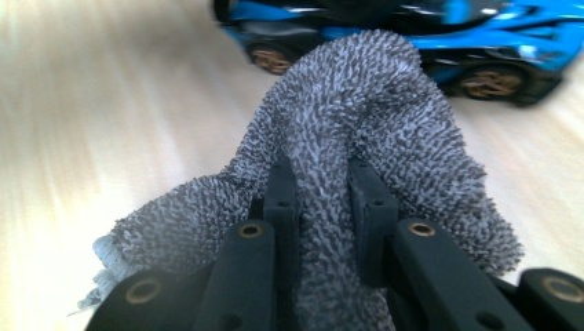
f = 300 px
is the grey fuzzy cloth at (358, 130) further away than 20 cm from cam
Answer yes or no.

no

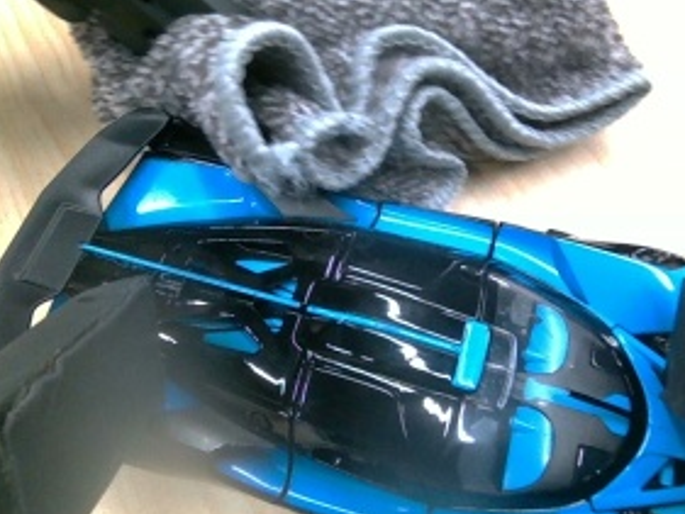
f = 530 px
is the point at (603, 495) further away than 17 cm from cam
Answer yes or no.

no

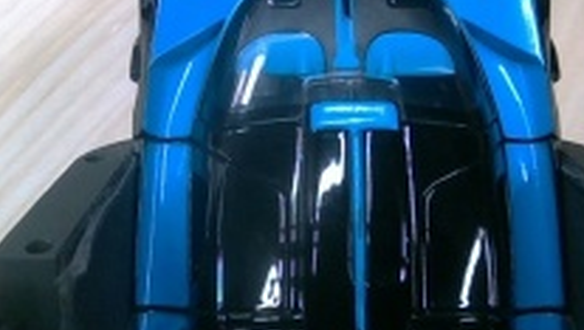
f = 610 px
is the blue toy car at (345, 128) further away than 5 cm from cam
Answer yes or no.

yes

